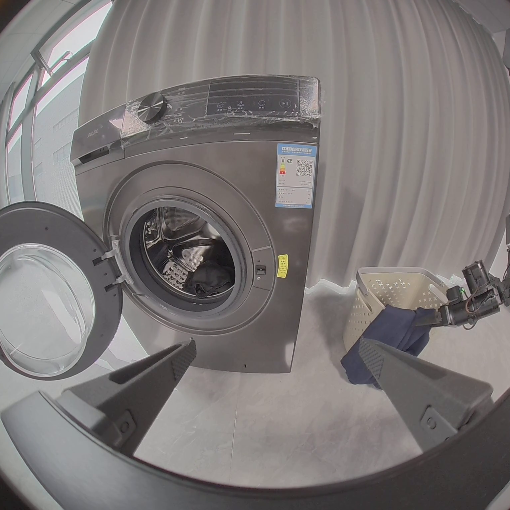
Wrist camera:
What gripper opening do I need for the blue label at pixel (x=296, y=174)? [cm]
6cm.
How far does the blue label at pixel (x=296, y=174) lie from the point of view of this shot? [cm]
28cm.
